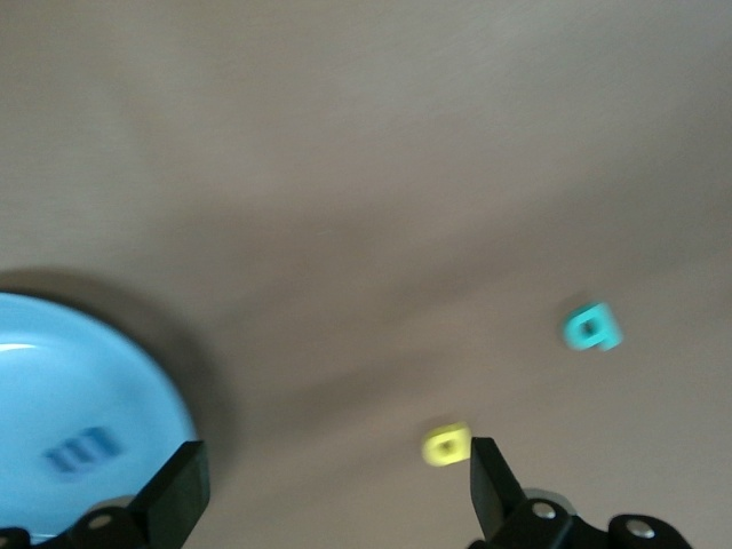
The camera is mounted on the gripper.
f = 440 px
Would pulling the blue letter at [590, 326] to the right bring it closer to the centre of the photo?
Options: no | yes
no
To drag the blue plate at [95, 418] toward the middle of the image, which side of it do you hold, right or left?
Options: left | right
right
